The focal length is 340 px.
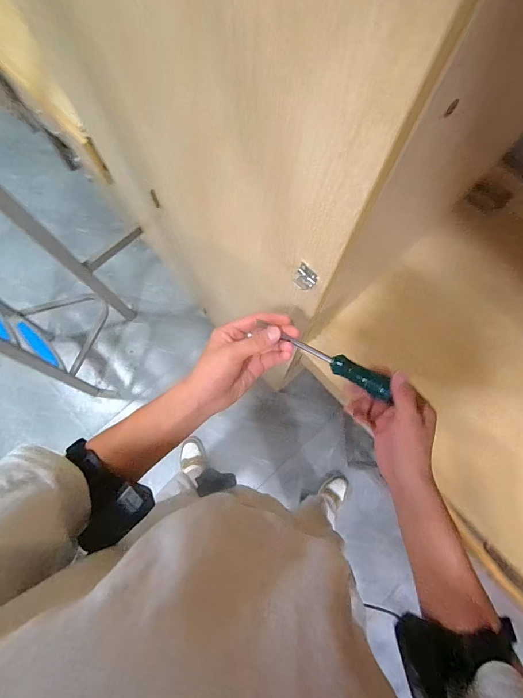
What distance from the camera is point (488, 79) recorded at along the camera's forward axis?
658 millimetres

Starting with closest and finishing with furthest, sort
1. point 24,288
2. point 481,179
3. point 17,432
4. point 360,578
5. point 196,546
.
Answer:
point 196,546 → point 481,179 → point 360,578 → point 17,432 → point 24,288

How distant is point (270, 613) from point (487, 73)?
3.059 feet

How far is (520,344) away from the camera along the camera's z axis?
661 mm

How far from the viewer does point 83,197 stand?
1.55 m

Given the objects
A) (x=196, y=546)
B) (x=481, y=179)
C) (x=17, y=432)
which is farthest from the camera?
(x=17, y=432)

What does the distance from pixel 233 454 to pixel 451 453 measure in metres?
0.85

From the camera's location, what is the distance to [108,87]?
445 millimetres

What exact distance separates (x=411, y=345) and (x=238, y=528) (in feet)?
1.72

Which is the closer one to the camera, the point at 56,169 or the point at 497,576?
the point at 497,576

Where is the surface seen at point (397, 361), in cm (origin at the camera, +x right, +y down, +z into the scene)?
(28.5, 2.6, 71.0)

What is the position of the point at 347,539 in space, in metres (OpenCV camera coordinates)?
(0.308, 0.679, 1.213)

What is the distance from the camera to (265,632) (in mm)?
220

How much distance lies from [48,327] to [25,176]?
2.521 ft

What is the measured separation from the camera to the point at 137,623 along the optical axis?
189mm

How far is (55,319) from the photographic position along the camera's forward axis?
4.517 ft

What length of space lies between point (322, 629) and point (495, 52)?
3.055ft

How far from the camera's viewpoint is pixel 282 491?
128.2 cm

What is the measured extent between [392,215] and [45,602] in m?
0.84

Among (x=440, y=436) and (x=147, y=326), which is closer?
(x=440, y=436)

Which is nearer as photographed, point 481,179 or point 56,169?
point 481,179

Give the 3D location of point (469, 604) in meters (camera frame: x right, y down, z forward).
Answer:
(0.195, 0.239, 0.318)

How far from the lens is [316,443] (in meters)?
1.32
